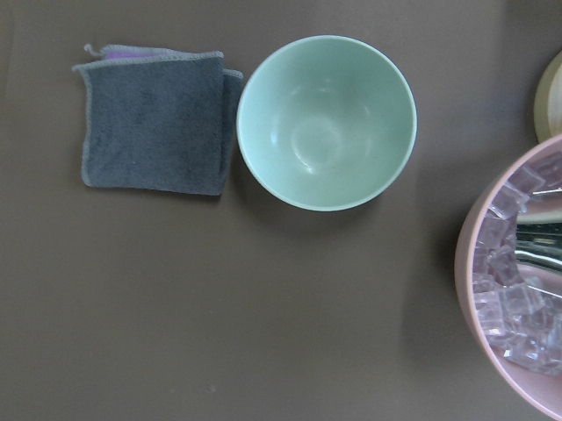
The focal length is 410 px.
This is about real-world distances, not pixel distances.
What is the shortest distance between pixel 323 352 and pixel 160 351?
0.14 m

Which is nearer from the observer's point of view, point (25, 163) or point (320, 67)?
point (320, 67)

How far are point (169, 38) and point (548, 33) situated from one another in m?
0.34

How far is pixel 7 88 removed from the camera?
368 mm

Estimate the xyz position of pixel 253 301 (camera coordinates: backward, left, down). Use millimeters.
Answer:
(-352, 25, 80)

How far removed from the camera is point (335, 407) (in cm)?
34.5

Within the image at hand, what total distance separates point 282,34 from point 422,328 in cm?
28.5

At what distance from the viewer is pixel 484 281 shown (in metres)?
0.29

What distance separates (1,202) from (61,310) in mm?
112

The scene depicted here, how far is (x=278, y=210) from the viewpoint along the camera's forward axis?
13.99 inches

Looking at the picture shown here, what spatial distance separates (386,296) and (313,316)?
65 millimetres

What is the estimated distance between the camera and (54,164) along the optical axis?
363 mm

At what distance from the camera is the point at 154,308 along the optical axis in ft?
1.16

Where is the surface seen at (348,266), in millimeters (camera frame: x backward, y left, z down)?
(-351, -57, 49)

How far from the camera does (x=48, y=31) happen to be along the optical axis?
1.213ft

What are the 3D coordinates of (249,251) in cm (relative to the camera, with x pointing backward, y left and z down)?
(-35.5, 2.8, 3.7)

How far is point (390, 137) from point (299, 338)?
18.5 centimetres

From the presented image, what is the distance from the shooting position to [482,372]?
0.34 meters

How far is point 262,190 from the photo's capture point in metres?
0.36
